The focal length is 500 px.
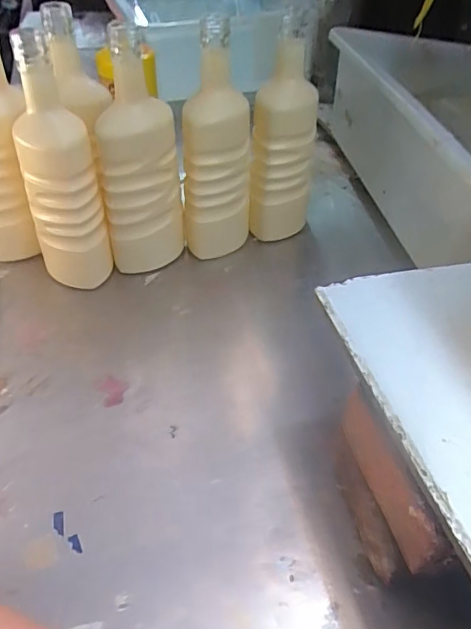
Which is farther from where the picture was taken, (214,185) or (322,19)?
(322,19)

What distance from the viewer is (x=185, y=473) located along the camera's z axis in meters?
0.415

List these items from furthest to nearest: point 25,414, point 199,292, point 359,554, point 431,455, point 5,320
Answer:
point 199,292 > point 5,320 > point 25,414 > point 359,554 > point 431,455

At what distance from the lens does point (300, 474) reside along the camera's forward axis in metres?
0.418

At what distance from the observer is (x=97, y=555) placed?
36.6 centimetres

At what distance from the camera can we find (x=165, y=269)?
0.613m

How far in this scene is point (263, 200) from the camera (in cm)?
62.2

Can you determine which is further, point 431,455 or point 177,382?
point 177,382

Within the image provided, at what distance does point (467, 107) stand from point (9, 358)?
651 millimetres

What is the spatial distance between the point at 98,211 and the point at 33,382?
0.625ft

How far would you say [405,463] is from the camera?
0.300 metres

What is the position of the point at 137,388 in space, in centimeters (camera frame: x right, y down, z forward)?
(-9.4, 7.1, 48.2)

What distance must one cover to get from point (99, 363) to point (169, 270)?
16.5 cm

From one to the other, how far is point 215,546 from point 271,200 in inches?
15.96

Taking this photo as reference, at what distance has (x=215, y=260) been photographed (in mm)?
640

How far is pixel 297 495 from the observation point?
1.331 ft

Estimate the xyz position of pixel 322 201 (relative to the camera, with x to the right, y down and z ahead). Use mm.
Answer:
(129, -167, 737)

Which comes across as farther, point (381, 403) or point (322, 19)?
point (322, 19)

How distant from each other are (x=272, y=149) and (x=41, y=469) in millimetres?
402

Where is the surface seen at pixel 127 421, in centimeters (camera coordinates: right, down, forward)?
(-9.8, 9.7, 45.2)

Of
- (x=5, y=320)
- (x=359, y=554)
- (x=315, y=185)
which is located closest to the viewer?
(x=359, y=554)

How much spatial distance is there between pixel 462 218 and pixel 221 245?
27.8cm

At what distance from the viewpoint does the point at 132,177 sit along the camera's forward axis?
51.5 cm
